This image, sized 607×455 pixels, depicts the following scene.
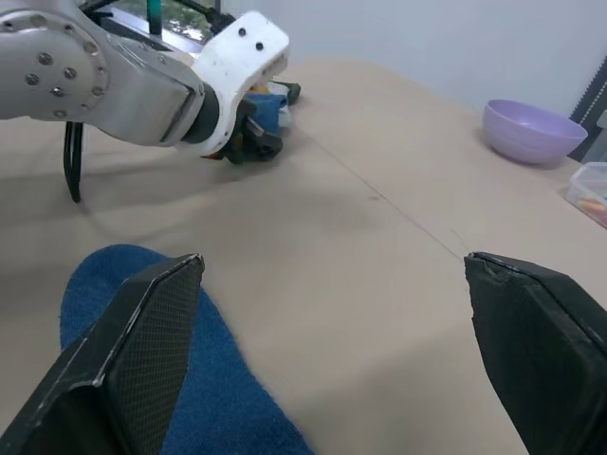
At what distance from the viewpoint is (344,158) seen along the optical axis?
392 millimetres

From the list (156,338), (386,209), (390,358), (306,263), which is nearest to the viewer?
(156,338)

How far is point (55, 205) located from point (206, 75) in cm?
14.0

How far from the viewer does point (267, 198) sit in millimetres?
306

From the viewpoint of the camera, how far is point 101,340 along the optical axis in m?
0.06

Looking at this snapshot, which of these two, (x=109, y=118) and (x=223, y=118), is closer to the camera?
(x=109, y=118)

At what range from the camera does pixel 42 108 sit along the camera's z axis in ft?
0.60

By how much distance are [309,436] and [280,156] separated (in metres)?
0.26

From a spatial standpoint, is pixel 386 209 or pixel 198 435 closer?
pixel 198 435

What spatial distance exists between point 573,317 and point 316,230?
224 millimetres

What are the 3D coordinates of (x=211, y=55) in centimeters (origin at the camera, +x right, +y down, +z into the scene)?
(-6.3, -12.5, 26.9)

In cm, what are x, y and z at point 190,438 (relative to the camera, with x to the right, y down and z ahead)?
(-4.5, 8.7, 15.4)

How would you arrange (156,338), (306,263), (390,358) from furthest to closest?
(306,263) → (390,358) → (156,338)

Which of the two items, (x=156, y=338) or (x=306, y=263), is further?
(x=306, y=263)

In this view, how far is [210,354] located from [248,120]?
0.664 ft

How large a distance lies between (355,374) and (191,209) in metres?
0.17

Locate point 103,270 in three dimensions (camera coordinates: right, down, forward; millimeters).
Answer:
(-103, 23, 198)

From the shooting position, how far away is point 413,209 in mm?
335

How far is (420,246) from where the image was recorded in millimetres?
292

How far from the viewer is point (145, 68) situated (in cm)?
20.3

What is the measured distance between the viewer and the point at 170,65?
0.23 m

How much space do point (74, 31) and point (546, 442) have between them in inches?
8.69

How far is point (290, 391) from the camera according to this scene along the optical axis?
18.0cm
